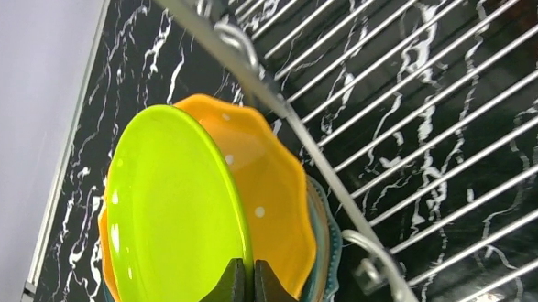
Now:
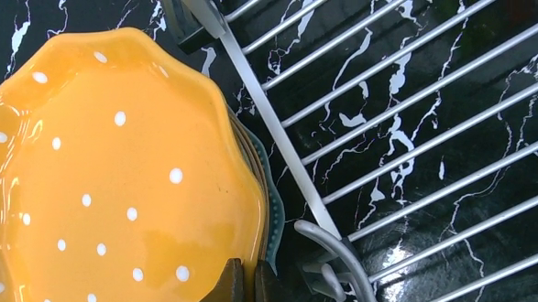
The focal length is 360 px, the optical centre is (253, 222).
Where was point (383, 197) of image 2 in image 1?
[423, 220]
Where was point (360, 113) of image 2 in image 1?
[397, 157]
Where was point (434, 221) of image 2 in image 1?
[469, 237]
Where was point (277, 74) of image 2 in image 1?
[329, 134]
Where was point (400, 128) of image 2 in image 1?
[431, 165]
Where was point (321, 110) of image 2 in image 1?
[364, 156]
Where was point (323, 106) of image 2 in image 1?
[365, 153]
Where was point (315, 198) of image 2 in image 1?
[363, 223]
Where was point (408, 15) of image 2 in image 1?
[429, 79]
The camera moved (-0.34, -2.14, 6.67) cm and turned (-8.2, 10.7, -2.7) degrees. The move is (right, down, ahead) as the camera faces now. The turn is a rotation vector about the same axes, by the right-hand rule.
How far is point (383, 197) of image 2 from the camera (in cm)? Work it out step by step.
In image 1: (423, 220)
Lens distortion: small
With the camera's turn undone = (423, 220) rotated by (8.2, -10.7, 2.7) degrees = (349, 176)
Disparity in x = 349 - 383 = -34 px
Pixels from centre = 349 - 253 = 96 px
Depth = (focal length * move right - pixels from centre * move ahead) / disparity = (360 * (-0.34) - 96 * 6.67) / (-34) = (-122.4 - 640.32) / (-34) = -762.72 / (-34) = 22.4 cm
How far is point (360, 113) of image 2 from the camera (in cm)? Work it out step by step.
In image 1: (397, 157)
Lens distortion: small
With the camera's turn undone = (397, 157) rotated by (8.2, -10.7, 2.7) degrees = (331, 112)
Disparity in x = 331 - 360 = -29 px
Pixels from centre = 331 - 253 = 78 px
Depth = (focal length * move right - pixels from centre * move ahead) / disparity = (360 * (-0.34) - 78 * 6.67) / (-29) = (-122.4 - 520.26) / (-29) = -642.66 / (-29) = 22.2 cm
